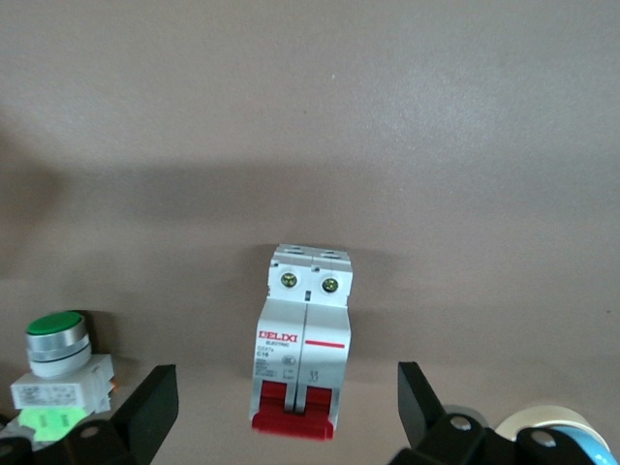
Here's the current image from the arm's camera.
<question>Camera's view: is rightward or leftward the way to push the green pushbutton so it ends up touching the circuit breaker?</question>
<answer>Rightward.</answer>
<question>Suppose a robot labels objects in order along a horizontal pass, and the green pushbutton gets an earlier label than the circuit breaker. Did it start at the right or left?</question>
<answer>Left.</answer>
